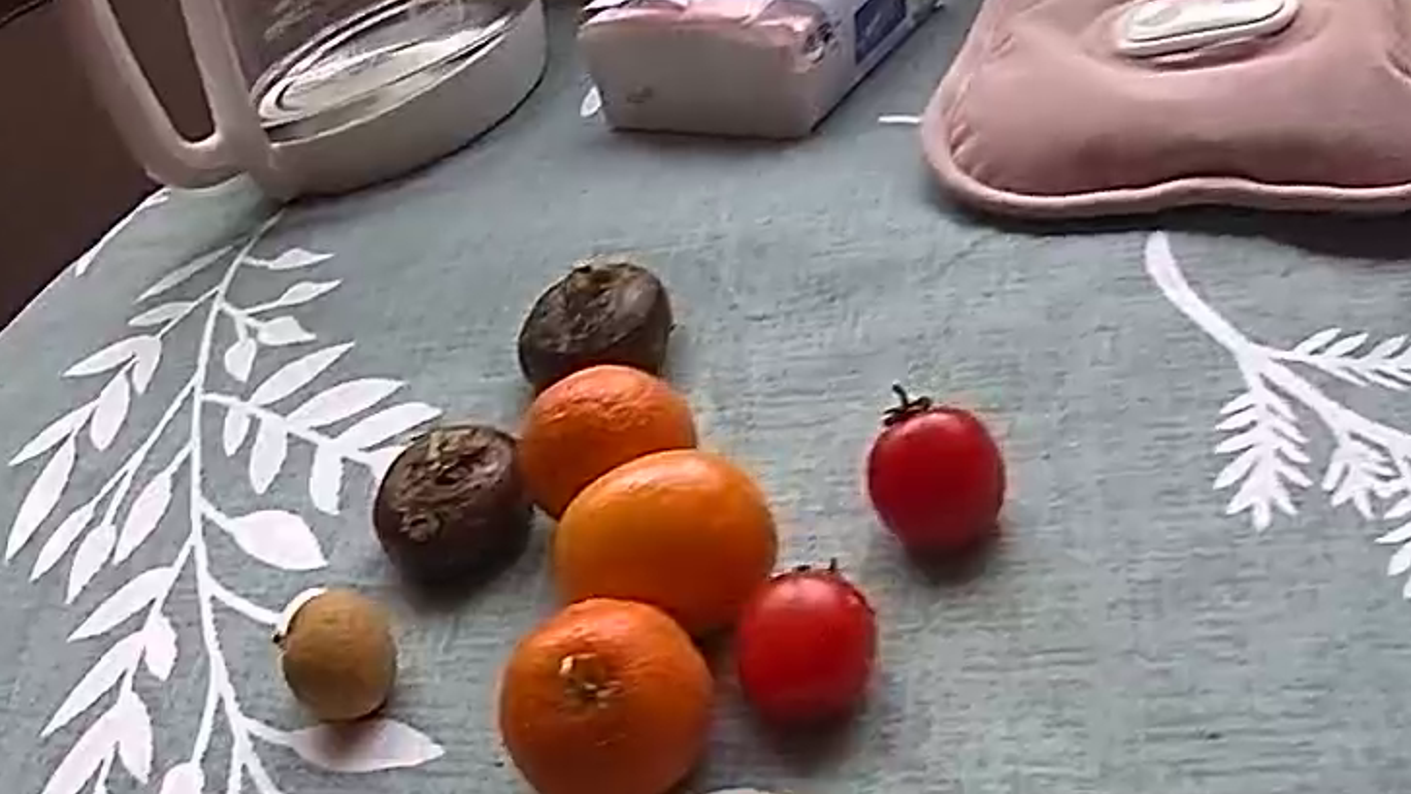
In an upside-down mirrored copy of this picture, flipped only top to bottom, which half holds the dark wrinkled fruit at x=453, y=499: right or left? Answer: left
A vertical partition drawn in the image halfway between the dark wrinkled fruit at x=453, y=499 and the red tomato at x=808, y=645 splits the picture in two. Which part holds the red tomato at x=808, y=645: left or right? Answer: right
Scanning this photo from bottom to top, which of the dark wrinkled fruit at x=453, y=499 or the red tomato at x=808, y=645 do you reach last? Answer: the dark wrinkled fruit
